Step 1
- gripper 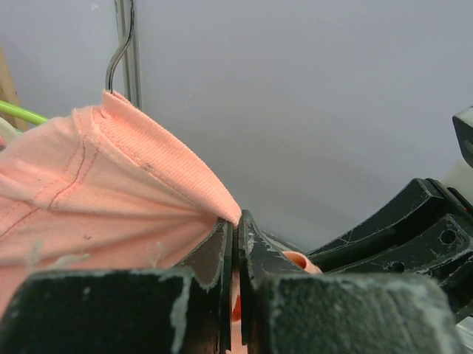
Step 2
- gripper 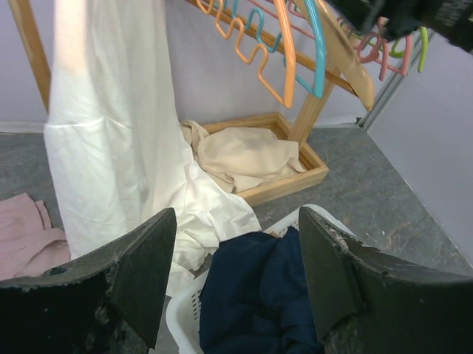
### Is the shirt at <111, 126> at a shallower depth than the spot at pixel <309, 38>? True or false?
True.

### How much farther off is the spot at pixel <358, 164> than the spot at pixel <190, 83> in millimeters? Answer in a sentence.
The extra depth of the spot at pixel <358, 164> over the spot at pixel <190, 83> is 173 millimetres.

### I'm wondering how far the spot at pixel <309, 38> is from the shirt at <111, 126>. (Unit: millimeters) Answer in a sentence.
The Euclidean distance from the shirt at <111, 126> to the spot at pixel <309, 38> measures 603 millimetres.

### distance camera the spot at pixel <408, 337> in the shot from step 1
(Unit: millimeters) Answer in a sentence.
The distance from the camera to the spot at pixel <408, 337> in the shot from step 1 is 29 millimetres.

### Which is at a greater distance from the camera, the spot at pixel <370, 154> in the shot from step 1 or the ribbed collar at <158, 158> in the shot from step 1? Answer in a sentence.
As for the spot at pixel <370, 154> in the shot from step 1 and the ribbed collar at <158, 158> in the shot from step 1, the farther away is the spot at pixel <370, 154> in the shot from step 1.

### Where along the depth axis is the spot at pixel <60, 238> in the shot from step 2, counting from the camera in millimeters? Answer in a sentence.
Seen from the camera, the spot at pixel <60, 238> in the shot from step 2 lies at a depth of 489 millimetres.

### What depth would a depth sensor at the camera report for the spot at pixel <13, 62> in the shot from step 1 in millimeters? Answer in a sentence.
The spot at pixel <13, 62> in the shot from step 1 sits 478 millimetres from the camera.

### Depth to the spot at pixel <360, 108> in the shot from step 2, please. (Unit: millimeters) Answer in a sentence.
The spot at pixel <360, 108> in the shot from step 2 is at a depth of 957 millimetres.

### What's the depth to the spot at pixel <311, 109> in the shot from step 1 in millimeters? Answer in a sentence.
The distance from the camera to the spot at pixel <311, 109> in the shot from step 1 is 582 millimetres.

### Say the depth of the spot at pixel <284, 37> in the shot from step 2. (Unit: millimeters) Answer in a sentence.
Looking through the camera, the spot at pixel <284, 37> in the shot from step 2 is about 275 millimetres away.

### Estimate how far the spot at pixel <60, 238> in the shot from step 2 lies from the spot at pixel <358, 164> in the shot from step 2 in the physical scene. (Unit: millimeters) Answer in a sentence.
distance from the spot at pixel <358, 164> in the shot from step 2 to the spot at pixel <60, 238> in the shot from step 2 is roughly 754 millimetres

